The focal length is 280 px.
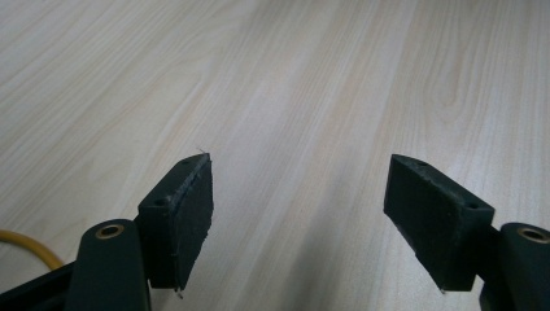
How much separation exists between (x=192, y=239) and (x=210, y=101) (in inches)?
4.88

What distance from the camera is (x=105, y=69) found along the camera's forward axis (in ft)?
0.686

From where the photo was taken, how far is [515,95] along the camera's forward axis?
0.578 ft

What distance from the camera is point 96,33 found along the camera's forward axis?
0.230 meters

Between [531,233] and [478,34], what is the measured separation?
197 mm

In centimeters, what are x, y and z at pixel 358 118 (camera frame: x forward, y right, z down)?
(17.5, 5.2, -2.3)

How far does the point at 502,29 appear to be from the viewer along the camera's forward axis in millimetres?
205

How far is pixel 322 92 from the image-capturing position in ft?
0.613

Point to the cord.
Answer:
(31, 244)

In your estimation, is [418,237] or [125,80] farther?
[125,80]

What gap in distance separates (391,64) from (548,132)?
0.322 ft

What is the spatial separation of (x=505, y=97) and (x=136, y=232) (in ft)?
0.708

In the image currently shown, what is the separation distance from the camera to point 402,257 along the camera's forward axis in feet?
0.445

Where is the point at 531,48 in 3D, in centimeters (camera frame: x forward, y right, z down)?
(19.4, 17.8, -7.4)

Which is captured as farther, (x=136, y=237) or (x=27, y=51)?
(x=27, y=51)

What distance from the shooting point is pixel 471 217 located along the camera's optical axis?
0.068m

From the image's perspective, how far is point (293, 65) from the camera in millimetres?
200

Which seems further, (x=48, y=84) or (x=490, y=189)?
(x=48, y=84)
